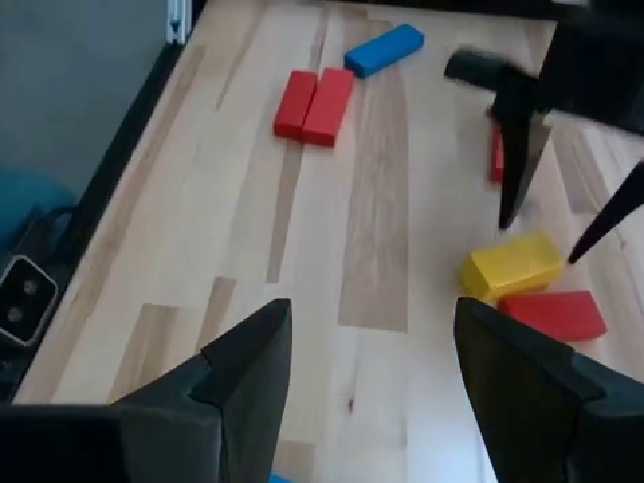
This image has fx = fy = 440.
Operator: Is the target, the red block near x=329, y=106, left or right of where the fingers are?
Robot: left
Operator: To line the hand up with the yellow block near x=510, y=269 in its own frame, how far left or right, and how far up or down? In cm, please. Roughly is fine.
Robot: In the gripper's frame, pointing the fingers straight at the yellow block near x=510, y=269 calls for a shift of 10 cm to the right and 6 cm down.
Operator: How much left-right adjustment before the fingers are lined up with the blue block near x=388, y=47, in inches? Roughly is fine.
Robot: Approximately 2 in to the right.
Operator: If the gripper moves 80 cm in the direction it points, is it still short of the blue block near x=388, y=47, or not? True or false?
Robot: false
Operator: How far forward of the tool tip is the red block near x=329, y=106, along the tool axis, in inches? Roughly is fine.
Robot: 12 in.
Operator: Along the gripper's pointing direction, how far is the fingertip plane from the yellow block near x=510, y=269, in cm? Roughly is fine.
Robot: I'd say 16 cm.
